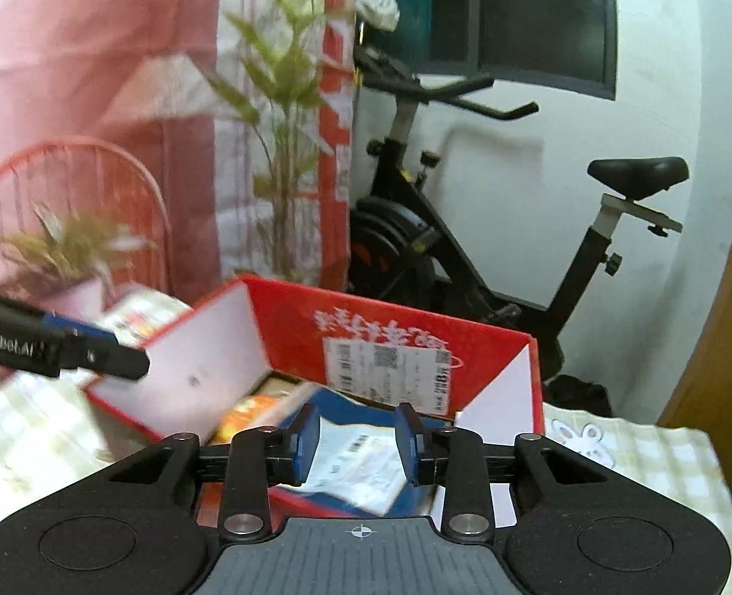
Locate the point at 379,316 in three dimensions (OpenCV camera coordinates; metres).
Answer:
(0.013, 0.018, 0.364)

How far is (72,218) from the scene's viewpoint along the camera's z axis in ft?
1.568

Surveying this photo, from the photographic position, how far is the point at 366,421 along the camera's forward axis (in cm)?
33.3

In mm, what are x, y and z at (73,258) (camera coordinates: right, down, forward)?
(-484, -74, 498)

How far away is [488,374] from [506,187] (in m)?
0.922

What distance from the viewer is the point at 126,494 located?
5.4 cm

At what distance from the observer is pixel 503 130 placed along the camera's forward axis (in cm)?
105.5

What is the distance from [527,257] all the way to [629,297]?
35.3 centimetres

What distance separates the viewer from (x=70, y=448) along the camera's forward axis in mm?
294

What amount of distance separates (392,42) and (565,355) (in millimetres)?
1328

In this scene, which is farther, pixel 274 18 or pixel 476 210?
pixel 476 210

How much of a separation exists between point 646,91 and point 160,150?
120.5cm

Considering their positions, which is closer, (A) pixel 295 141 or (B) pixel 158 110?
(B) pixel 158 110

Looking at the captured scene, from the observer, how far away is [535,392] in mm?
256

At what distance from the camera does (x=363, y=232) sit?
3.670 feet

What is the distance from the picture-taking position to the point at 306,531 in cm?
5.3

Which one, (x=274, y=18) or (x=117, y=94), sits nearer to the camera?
(x=117, y=94)

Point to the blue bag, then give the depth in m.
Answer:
[350, 452], 0.282 m
